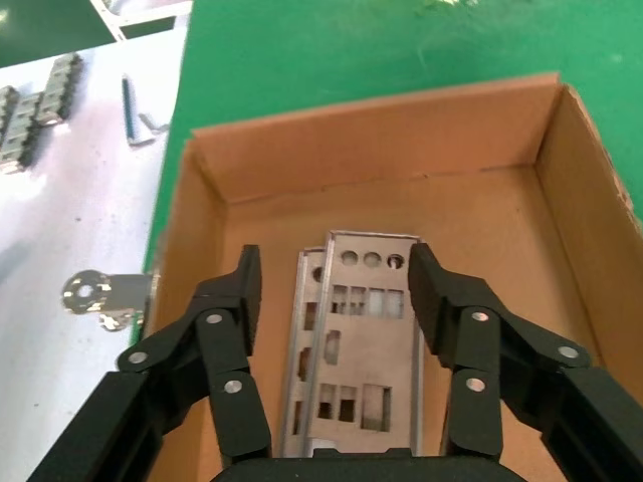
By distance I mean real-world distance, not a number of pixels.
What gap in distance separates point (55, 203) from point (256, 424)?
0.46 m

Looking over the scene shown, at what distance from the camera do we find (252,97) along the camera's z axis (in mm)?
299

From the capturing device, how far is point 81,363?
1.150 feet

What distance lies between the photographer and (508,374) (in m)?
0.11

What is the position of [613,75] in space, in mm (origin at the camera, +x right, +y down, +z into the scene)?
(168, -95, 257)

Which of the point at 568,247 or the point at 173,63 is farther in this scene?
the point at 173,63

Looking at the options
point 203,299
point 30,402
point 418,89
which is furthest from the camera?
point 30,402

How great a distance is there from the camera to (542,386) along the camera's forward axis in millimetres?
107

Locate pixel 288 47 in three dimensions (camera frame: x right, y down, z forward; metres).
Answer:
(-0.024, -0.141, 0.318)

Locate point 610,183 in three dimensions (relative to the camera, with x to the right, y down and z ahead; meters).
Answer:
(0.109, -0.022, 0.168)

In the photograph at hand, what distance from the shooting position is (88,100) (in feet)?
1.74

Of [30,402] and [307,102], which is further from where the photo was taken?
[30,402]

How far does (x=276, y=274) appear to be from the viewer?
0.763 ft

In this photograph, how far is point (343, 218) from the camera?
24.0 cm

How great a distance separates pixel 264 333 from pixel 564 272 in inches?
5.69

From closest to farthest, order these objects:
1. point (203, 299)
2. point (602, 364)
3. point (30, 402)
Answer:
point (203, 299), point (602, 364), point (30, 402)

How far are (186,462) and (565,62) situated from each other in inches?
11.80

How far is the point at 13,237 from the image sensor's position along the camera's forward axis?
1.428 feet

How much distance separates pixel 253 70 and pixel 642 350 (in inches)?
10.90

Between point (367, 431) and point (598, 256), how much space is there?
118 mm

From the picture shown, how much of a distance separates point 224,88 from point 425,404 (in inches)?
9.59

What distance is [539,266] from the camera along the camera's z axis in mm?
208

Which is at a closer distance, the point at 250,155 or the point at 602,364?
the point at 602,364
